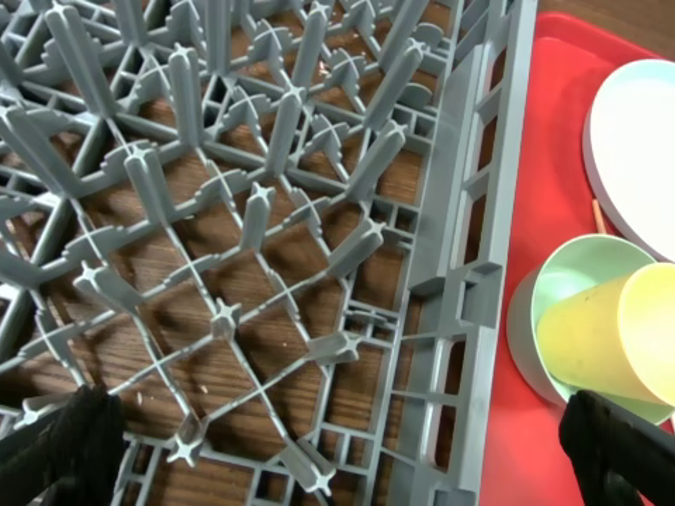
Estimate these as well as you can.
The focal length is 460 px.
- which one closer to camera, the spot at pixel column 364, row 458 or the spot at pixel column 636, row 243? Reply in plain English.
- It looks like the spot at pixel column 364, row 458 is nearer.
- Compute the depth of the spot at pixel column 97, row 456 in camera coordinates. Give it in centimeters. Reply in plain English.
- Somewhere near 9 cm.
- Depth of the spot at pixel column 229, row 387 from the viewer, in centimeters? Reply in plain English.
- Approximately 26 cm.
